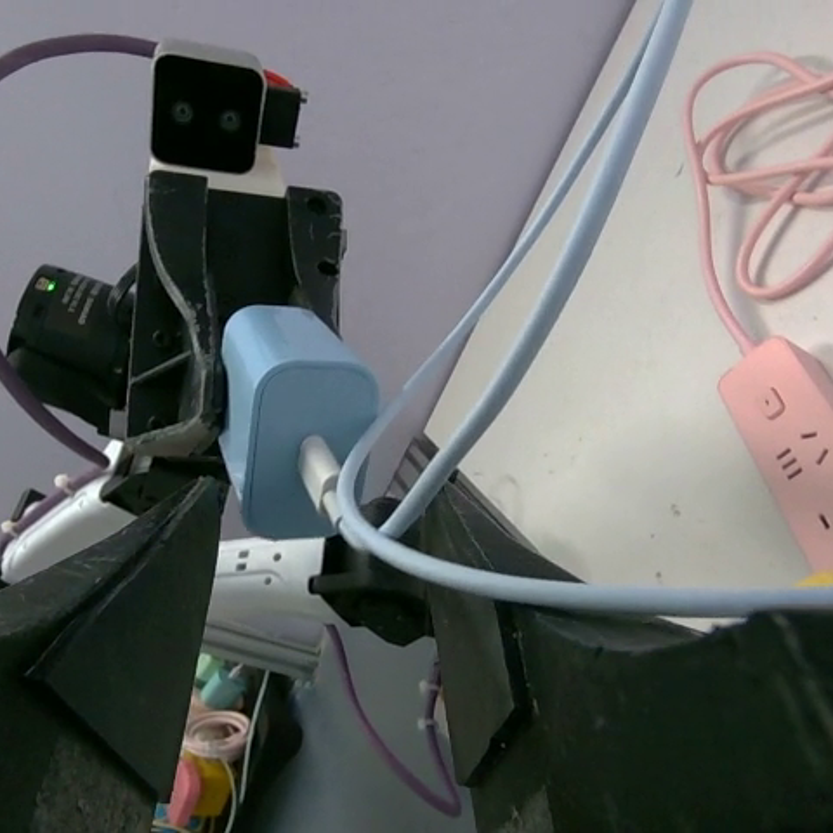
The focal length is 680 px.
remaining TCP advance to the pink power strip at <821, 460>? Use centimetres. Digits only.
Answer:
10
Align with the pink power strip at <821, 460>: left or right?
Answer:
right
